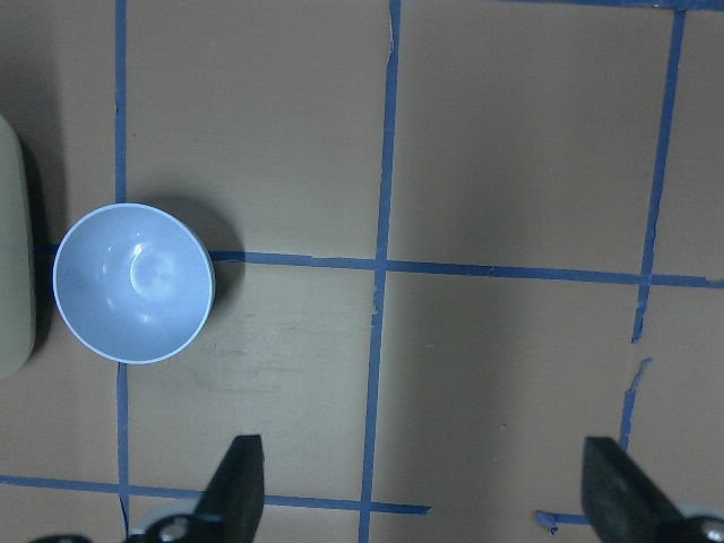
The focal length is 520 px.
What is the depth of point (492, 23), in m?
0.453
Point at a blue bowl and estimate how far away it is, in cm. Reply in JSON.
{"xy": [131, 270], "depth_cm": 48.8}
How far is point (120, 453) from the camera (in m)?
0.523
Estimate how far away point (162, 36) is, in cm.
46.5
